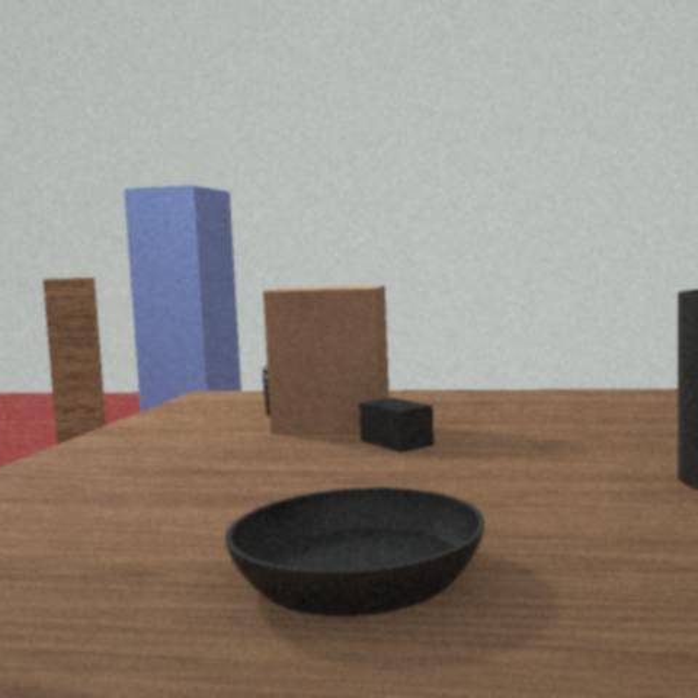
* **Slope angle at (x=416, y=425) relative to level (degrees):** 90
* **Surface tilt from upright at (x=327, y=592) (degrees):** 27
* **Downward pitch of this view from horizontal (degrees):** 7
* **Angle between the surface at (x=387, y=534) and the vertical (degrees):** 88
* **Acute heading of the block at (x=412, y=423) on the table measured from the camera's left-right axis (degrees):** 58
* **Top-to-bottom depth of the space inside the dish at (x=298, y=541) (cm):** 1.6
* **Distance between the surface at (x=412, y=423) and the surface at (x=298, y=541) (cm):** 18.4
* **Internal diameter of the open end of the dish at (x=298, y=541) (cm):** 9.5
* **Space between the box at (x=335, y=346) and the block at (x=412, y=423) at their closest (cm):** 0.8
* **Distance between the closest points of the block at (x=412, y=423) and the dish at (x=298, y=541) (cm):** 14.8
